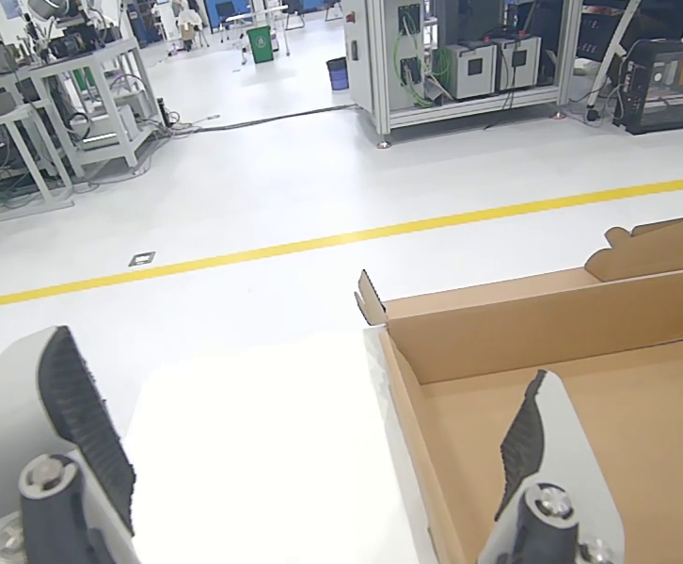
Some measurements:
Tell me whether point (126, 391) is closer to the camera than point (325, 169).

Yes.

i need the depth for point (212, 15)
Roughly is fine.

Around 6.3 m.

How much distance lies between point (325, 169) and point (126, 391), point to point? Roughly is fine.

Around 1.9 m.

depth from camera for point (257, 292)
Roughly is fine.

Around 1.9 m.

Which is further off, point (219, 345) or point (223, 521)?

Point (219, 345).

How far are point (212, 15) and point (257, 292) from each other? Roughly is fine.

Around 5.9 m.

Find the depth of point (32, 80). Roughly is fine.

Around 3.2 m.

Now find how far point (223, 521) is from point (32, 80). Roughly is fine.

Around 3.9 m.

